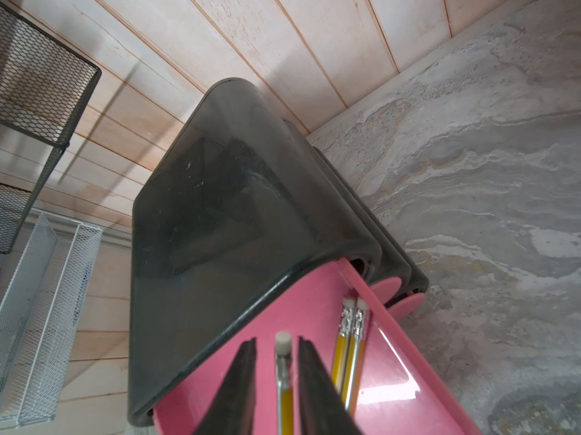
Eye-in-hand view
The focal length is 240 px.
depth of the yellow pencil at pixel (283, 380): 3.0 inches
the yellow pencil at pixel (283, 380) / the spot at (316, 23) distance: 13.5 inches
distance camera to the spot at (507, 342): 7.6 inches
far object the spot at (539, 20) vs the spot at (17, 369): the spot at (17, 369)
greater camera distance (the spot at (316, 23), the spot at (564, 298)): the spot at (316, 23)
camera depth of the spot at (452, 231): 9.3 inches
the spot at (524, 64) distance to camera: 9.5 inches
